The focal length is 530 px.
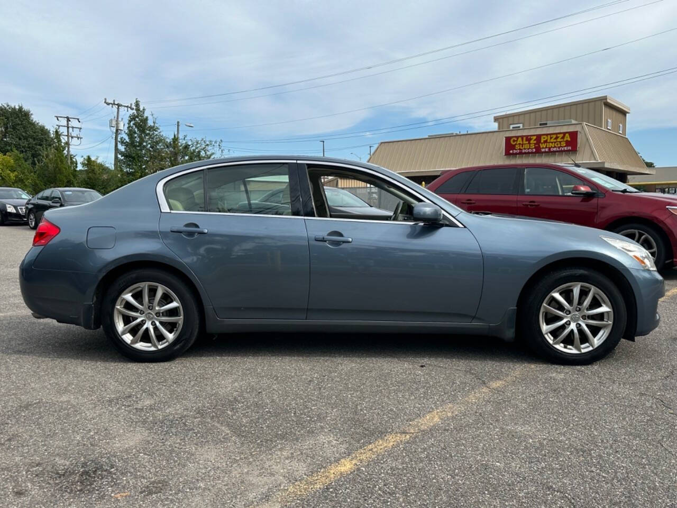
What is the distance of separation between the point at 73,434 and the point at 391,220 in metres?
2.50

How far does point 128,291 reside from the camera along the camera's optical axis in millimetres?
3951

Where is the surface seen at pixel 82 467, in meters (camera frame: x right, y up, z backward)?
(-1.22, -1.02, -2.52)

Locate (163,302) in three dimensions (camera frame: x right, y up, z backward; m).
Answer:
(-1.32, -0.36, -3.99)

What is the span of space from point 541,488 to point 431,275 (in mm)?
1770

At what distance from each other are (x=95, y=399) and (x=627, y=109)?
34793 millimetres

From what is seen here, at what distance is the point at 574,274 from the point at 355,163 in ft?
6.05

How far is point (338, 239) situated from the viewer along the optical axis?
390cm

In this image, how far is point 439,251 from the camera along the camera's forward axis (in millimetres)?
3887

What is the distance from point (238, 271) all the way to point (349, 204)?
1.17m

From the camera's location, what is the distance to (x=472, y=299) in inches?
154

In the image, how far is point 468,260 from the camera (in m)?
3.88

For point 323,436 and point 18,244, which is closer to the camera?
point 323,436

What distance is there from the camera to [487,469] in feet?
8.23

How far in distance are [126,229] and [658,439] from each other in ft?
12.0

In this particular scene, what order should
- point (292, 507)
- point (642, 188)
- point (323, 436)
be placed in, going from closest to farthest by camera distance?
point (292, 507), point (323, 436), point (642, 188)

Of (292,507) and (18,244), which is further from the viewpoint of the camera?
(18,244)

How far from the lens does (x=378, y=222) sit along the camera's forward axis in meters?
3.98

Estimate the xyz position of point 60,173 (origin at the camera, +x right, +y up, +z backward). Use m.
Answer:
(-16.92, 4.90, -32.22)

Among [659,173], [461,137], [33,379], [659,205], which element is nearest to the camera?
[33,379]

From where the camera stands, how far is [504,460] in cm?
259

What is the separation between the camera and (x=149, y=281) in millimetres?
3941

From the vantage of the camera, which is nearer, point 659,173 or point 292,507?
point 292,507
